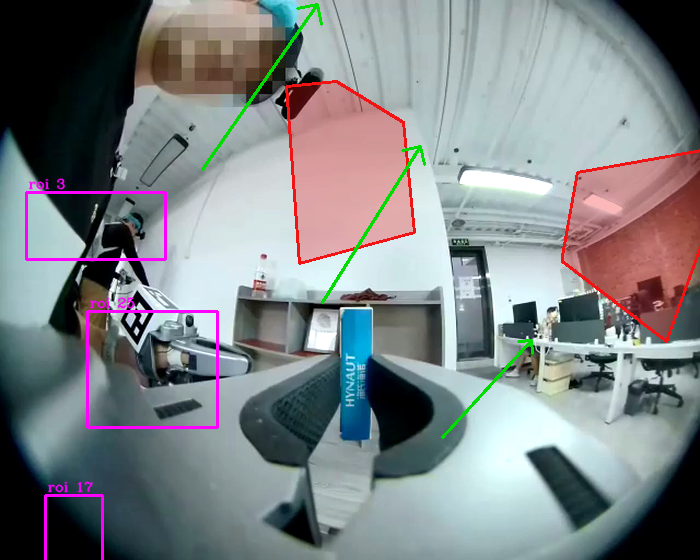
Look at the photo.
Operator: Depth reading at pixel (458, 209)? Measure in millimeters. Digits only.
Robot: 2143
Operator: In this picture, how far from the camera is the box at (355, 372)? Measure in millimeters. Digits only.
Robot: 106
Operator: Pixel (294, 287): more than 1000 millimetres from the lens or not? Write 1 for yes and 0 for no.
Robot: 0
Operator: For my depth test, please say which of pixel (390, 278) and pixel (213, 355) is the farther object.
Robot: pixel (390, 278)
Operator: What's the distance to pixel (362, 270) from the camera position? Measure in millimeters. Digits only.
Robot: 747
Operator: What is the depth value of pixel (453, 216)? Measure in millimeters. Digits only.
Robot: 2293
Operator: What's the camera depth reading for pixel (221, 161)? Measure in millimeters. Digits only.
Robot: 1477
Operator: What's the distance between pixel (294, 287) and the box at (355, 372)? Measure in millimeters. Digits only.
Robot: 632
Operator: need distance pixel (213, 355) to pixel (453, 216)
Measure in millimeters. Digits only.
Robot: 2961
